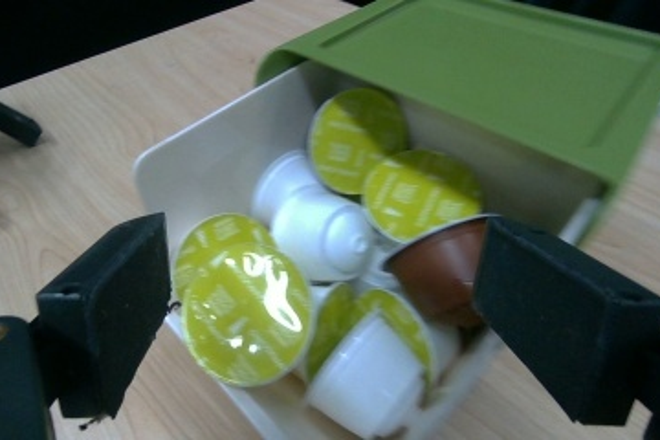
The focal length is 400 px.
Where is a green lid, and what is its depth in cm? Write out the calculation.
Pixel: (550, 77)
Edge pixels: (334, 22), (654, 115)
Apparent size = √((654 - 334)² + (115 - 22)²) = 333 px
Actual size ≈ 13.9 cm
Depth = focal length × actual size / apparent size = 400 × 13.9 / 333 = 16.7 cm
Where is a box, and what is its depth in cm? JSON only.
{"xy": [528, 87], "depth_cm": 16.0}
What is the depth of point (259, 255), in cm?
16.0
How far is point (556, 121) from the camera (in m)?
0.14
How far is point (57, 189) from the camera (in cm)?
30.9
